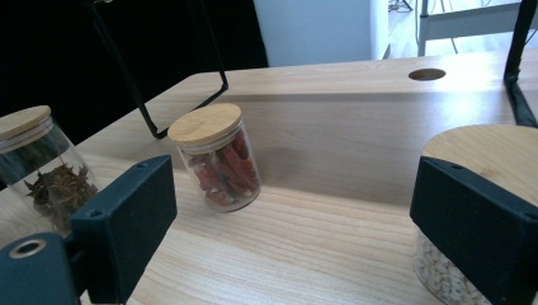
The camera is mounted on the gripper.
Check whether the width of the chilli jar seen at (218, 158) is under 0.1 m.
Yes
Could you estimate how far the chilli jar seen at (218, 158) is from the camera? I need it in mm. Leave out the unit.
238
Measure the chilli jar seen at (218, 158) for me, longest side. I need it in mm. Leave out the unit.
103
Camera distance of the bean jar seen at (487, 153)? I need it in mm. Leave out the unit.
131
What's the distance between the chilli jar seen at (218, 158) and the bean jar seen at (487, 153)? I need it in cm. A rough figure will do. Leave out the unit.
18
